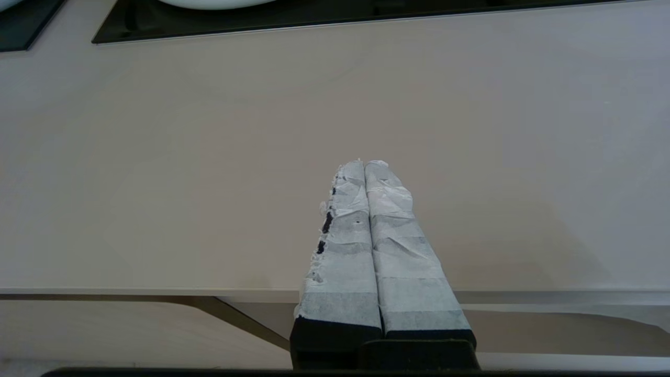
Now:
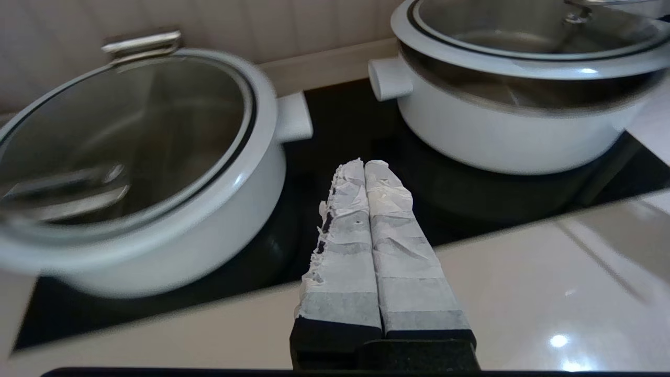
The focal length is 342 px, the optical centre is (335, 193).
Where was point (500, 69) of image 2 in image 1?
out of view
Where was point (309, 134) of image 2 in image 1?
out of view
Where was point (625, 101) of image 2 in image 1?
out of view
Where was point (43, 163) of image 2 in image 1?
out of view
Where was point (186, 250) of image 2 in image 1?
out of view
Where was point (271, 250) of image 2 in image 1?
out of view
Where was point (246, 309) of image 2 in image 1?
[307, 37]
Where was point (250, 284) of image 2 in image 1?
[315, 19]
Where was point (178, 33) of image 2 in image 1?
out of view
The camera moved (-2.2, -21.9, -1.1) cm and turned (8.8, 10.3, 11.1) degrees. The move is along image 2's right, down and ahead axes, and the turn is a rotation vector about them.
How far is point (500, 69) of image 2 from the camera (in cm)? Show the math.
In image 1: out of view, so can't triangulate
Estimated depth ≈ 34.5 cm
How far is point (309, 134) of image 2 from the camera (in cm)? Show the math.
In image 1: out of view, so can't triangulate
Estimated depth ≈ 42.5 cm
